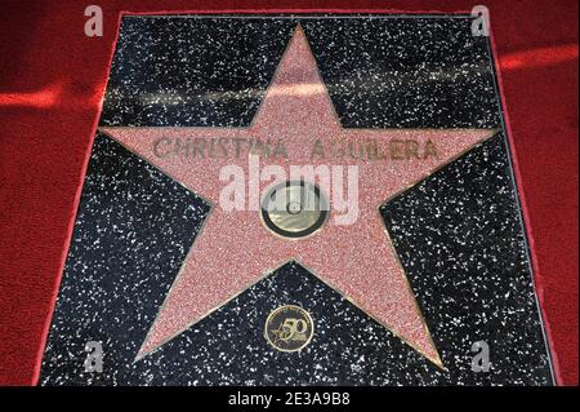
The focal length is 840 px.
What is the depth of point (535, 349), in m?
1.66
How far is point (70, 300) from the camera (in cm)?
171.3
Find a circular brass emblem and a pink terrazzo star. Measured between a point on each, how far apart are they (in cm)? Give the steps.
Circular brass emblem: pixel (294, 209), depth ≈ 178.0 cm
Pink terrazzo star: pixel (321, 251), depth ≈ 173.7 cm
Difference in the image plane ≈ 10.2 cm
Depth difference = 178.0 - 173.7 = 4.3 cm
Distance = √(difference in the image plane² + depth difference²) = √(10.2² + 4.3²) = 11.1 cm
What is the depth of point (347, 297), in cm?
169.4
